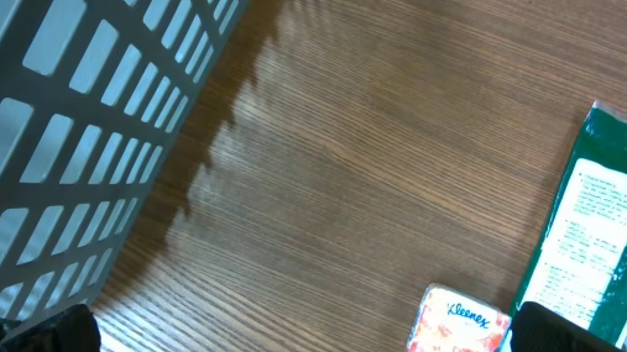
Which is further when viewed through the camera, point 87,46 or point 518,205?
point 518,205

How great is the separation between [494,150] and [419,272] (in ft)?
0.350

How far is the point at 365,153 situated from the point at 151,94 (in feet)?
0.509

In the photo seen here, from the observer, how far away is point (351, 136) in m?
0.305

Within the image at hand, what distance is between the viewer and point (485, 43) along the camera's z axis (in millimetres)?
307

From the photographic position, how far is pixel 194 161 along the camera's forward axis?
30.7 centimetres

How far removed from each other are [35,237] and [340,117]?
20.7cm

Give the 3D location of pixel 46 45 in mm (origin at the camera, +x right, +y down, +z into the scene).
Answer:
(-88, -43, 131)

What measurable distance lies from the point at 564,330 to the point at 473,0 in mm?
296

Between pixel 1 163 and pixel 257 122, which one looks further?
pixel 257 122

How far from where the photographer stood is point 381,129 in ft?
0.999

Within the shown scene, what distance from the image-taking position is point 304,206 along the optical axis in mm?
302

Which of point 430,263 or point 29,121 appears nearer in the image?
point 29,121

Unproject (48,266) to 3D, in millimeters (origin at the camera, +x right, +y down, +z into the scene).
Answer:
(-137, 47, 204)

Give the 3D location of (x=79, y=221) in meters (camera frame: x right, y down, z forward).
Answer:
(-0.127, 0.025, 0.215)

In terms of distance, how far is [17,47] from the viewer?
0.121 metres

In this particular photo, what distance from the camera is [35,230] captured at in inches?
6.98

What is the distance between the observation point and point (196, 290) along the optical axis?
0.299 m

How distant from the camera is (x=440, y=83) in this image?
1.004 feet

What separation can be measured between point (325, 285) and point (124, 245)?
0.157m
